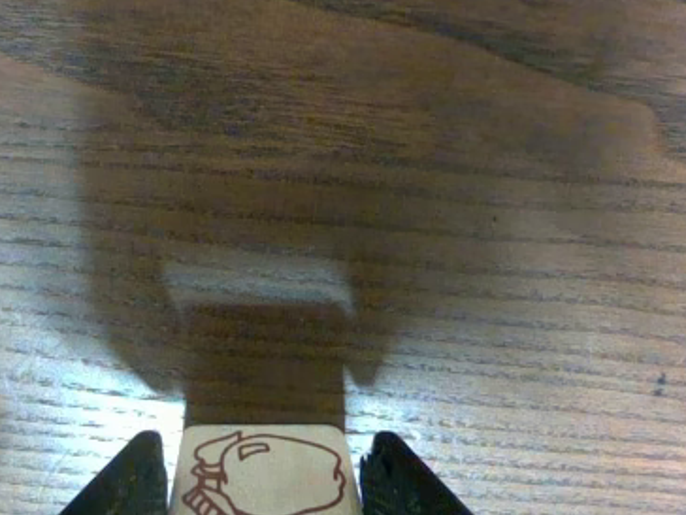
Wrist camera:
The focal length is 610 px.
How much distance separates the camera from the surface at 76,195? 9.0 cm
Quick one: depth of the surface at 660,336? 11.3 cm
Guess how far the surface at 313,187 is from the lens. 9.6 cm
